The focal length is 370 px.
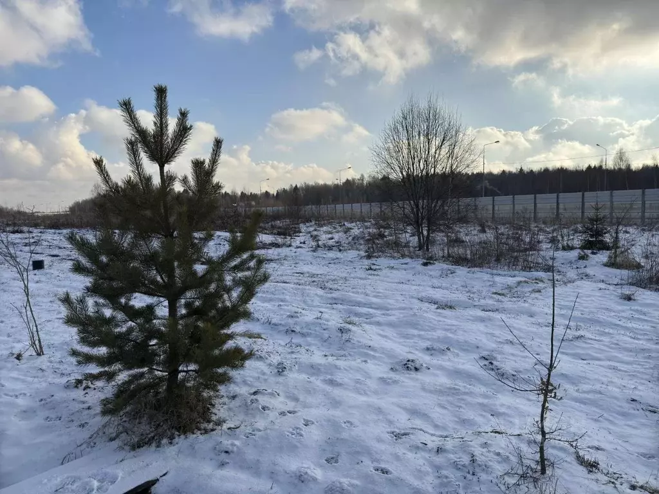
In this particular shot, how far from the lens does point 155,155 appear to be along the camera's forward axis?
3141 mm

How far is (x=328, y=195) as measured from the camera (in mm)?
63906

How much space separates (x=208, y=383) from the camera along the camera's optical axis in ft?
10.3

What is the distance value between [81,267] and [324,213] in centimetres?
3354

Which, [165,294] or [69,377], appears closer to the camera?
[165,294]

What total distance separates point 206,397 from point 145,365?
30.6 inches

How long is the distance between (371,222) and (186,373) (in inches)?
907

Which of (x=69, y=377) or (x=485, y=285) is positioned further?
(x=485, y=285)

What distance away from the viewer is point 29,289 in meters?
8.23

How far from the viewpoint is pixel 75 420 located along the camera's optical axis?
3273 millimetres

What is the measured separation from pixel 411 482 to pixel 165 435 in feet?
6.48

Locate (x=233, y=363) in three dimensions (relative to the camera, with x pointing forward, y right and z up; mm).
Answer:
(3006, -785, -948)

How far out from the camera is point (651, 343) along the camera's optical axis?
17.8 ft

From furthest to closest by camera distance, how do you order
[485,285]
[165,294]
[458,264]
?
[458,264] → [485,285] → [165,294]

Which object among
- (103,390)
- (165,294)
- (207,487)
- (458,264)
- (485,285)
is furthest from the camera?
(458,264)

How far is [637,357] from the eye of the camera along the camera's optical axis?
498 centimetres

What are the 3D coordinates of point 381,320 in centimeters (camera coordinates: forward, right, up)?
(654, 92, -131)

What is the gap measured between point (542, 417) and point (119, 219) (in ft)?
11.4

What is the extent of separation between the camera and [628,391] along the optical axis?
4.06m

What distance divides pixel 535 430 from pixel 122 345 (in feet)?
11.6

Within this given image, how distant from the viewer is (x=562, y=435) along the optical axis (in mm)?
3182

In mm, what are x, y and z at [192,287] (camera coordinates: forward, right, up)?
(2984, -1108, -331)

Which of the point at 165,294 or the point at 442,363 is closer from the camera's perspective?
the point at 165,294
